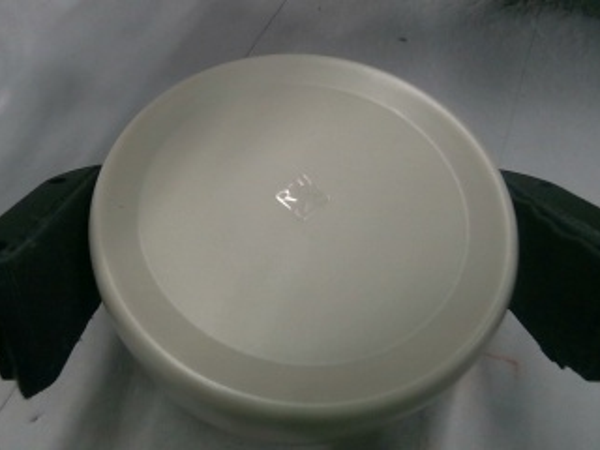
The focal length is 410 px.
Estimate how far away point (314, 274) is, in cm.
7.3
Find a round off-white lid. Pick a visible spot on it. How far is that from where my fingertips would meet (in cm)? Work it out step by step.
Where the fingertips would meet: at (286, 207), depth ≈ 10.8 cm
Round off-white lid: at (304, 231), depth ≈ 7.6 cm
Ahead = object depth - fingertip depth = 7.6 - 10.8 = -3.2 cm
Right of the fingertips ≈ 0.2 cm
Down from the fingertips ≈ 0.6 cm
Total distance = √(ahead² + right² + down²) = √((-3.2)² + 0.2² + 0.6²) = 3.3 cm
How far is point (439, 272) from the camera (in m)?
0.07
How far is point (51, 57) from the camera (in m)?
0.14
